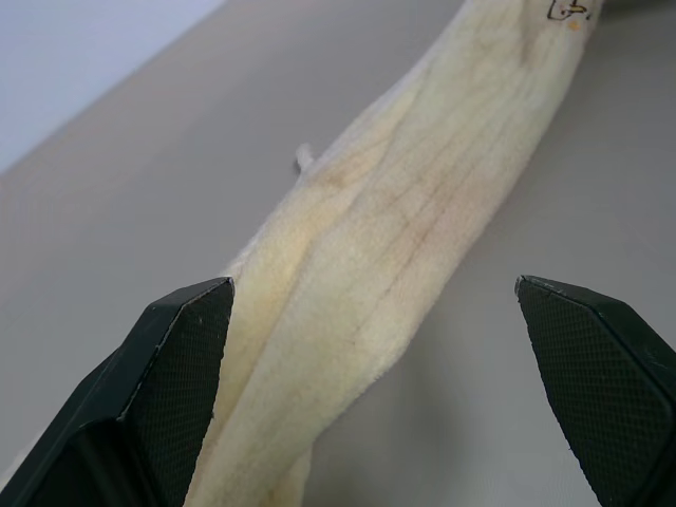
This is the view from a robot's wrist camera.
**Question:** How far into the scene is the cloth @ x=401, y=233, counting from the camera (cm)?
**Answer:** approx. 16.6 centimeters

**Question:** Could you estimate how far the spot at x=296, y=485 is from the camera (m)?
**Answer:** approx. 0.135 meters

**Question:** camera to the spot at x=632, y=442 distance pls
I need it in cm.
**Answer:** approx. 6.4 centimeters

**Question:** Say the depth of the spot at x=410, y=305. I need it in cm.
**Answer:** approx. 15.4 centimeters

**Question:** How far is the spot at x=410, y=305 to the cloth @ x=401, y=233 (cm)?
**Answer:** approx. 3.0 centimeters

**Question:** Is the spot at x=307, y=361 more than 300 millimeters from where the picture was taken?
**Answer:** no

